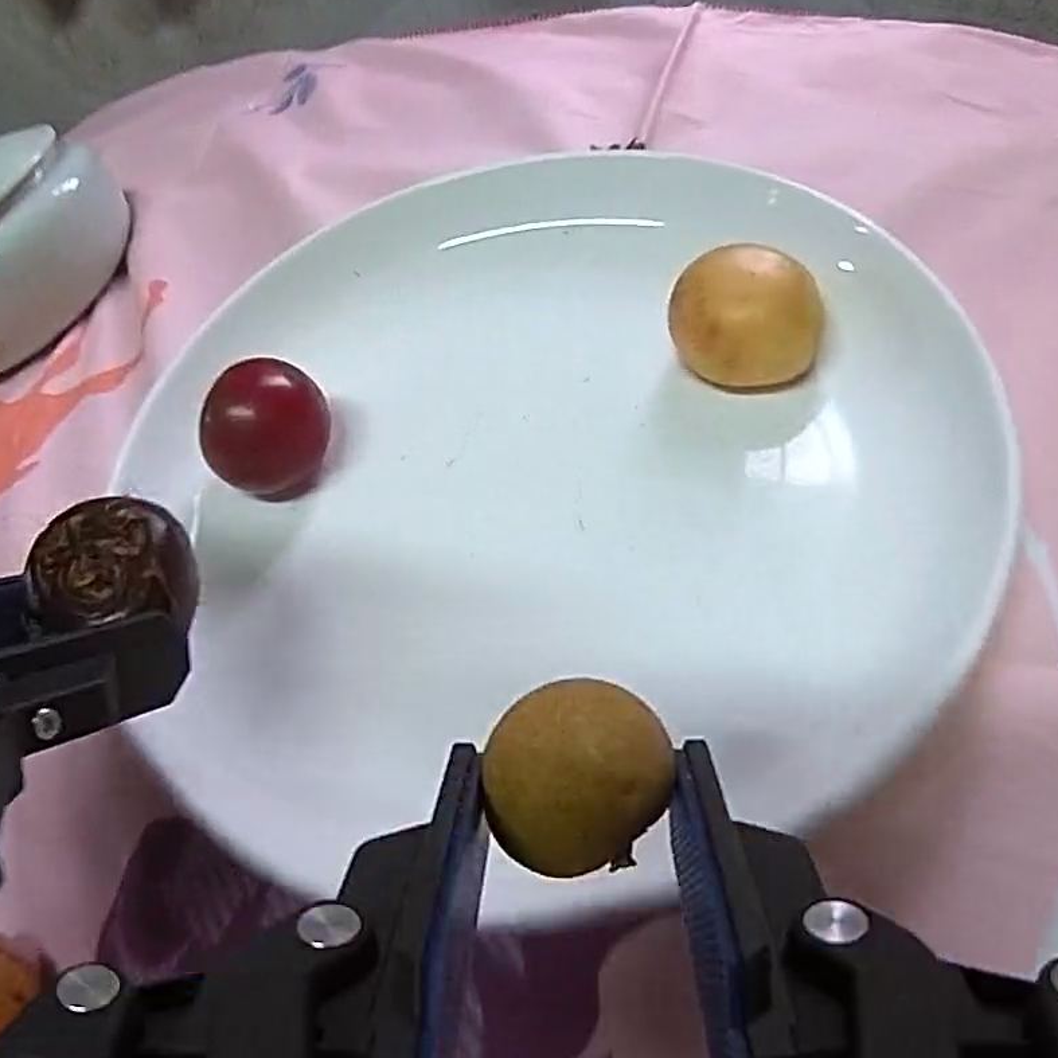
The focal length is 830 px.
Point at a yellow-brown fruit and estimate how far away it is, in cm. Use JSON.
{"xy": [580, 793], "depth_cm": 10.7}
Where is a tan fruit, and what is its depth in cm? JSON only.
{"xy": [746, 316], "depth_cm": 21.9}
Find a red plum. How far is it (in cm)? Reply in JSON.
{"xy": [266, 408], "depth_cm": 22.1}
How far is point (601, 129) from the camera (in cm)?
32.0
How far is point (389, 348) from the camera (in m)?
0.270
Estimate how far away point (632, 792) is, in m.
0.108
